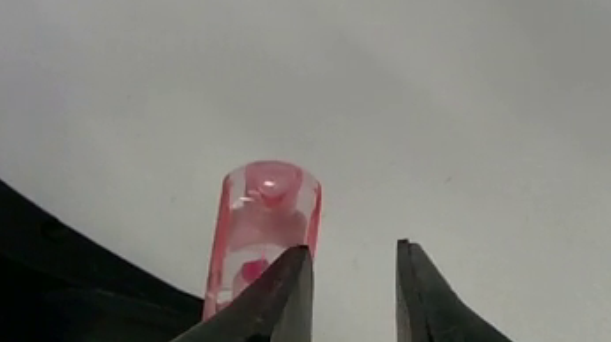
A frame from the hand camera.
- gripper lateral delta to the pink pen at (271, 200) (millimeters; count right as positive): -16
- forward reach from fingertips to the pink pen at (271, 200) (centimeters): 0.5
